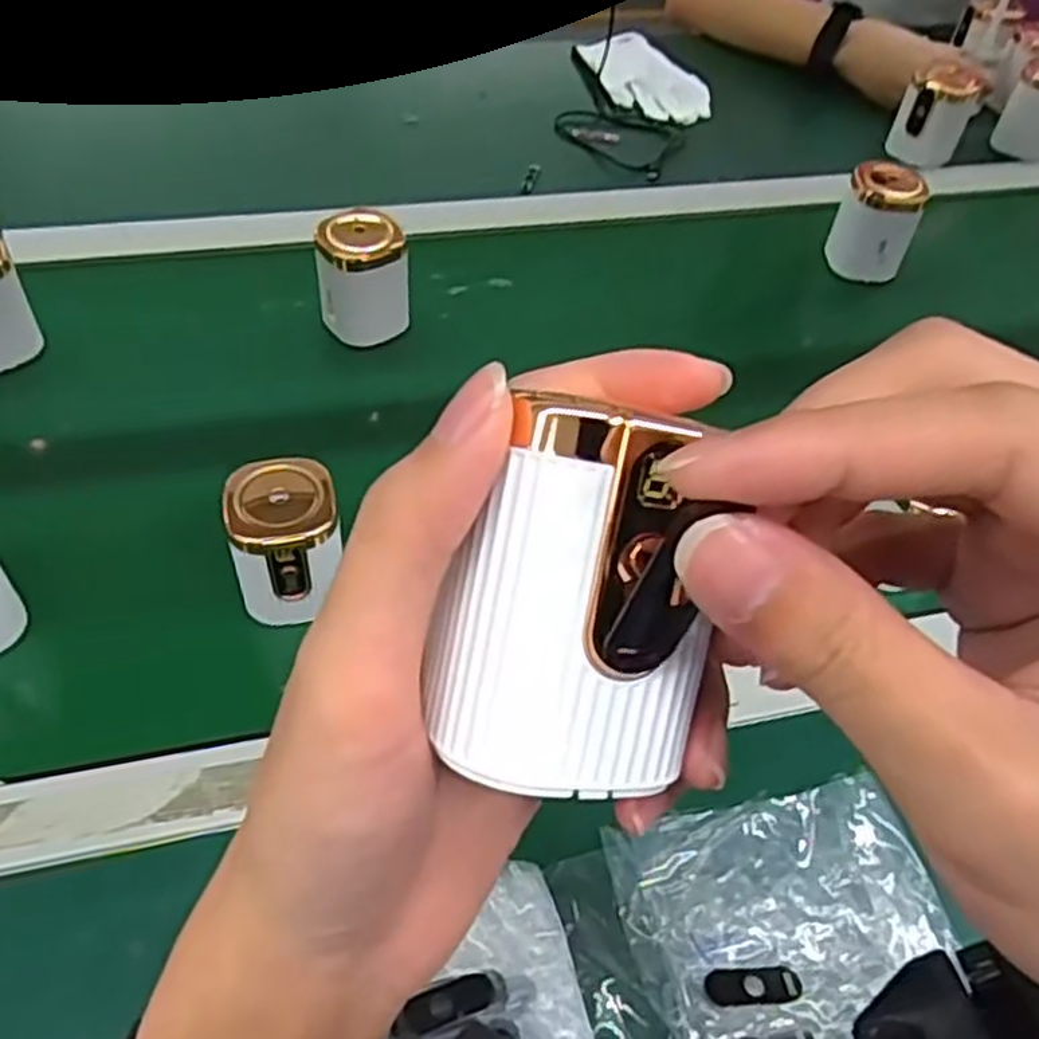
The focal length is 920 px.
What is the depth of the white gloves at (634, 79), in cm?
92.2
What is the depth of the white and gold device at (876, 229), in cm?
72.9
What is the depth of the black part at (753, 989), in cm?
37.9
